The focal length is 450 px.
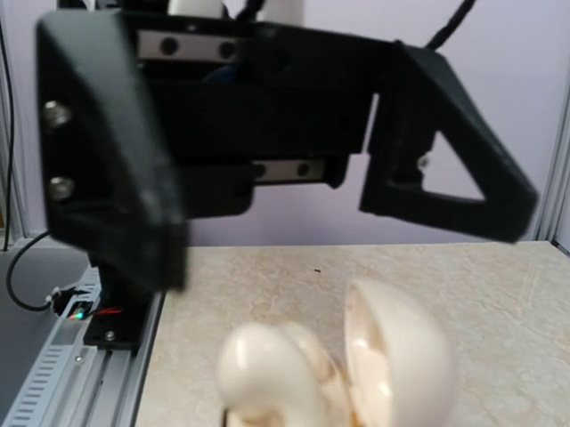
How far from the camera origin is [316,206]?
80.4 centimetres

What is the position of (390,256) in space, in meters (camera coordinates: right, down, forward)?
(0.185, 0.072, 0.752)

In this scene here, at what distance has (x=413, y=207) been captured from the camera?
0.154 m

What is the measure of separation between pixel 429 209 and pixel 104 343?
46.3 centimetres

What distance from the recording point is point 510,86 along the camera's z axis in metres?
0.755

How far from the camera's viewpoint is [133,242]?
0.079 metres

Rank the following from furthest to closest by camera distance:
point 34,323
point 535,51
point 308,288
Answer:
1. point 535,51
2. point 308,288
3. point 34,323

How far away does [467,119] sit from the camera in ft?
0.420

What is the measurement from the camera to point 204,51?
0.464ft

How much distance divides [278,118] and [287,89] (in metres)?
0.011

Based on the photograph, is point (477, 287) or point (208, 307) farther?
point (477, 287)

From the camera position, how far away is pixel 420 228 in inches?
33.08

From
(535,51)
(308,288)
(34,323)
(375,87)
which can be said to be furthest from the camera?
(535,51)

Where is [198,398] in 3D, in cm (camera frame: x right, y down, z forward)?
(-8.5, 19.0, 44.4)

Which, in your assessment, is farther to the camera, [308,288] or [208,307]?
[308,288]

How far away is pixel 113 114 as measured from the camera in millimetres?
81

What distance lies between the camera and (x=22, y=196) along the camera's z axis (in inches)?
29.21

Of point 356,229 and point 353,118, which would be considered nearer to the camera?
point 353,118

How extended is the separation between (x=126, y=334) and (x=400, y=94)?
0.467 m

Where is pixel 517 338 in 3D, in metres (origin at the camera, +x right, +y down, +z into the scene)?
(0.309, 0.163, 0.542)

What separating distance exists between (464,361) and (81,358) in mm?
446

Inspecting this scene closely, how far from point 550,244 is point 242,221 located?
0.597 metres

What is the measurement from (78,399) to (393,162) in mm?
417
